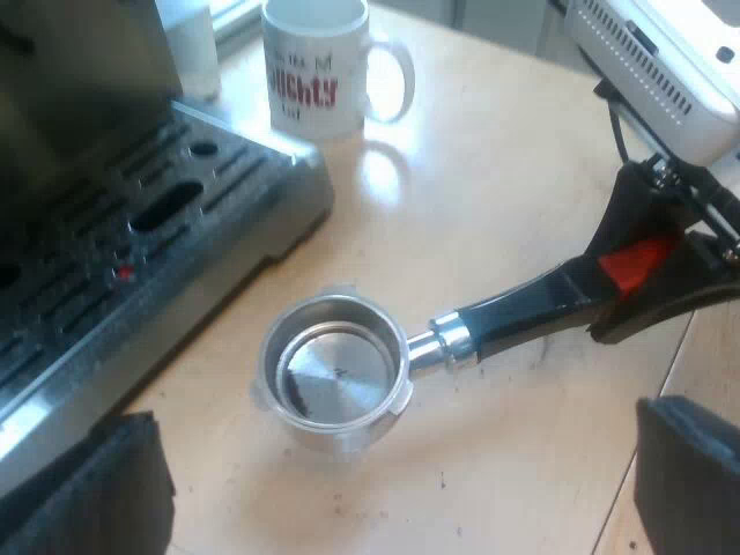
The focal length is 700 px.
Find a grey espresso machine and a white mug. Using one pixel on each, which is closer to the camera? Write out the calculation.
Grey espresso machine: at (69, 87), depth ≈ 43.0 cm
White mug: at (315, 69), depth ≈ 52.4 cm
Depths: 43.0 < 52.4
Closer: grey espresso machine
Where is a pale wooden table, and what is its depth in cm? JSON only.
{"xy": [496, 208], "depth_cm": 52.9}
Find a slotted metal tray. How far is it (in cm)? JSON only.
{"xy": [174, 215], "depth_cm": 43.3}
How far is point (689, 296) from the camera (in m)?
0.30
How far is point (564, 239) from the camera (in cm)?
51.0
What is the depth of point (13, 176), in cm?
42.0
